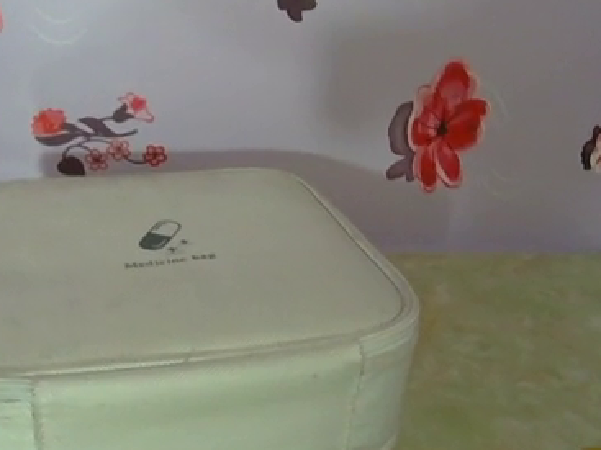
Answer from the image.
> Answer this for the image: point (369, 357) closer to the camera than point (76, 25)?
yes
> depth from camera for point (590, 442)
Answer in inches. Round it. Leave out the unit.
16
> I want to know how far point (303, 287) is from the camera. Answer in inches. Round it. Leave out the unit.
14
> Distance of point (321, 148) from the lens? Answer in inches. Round it. Leave out the unit.
23
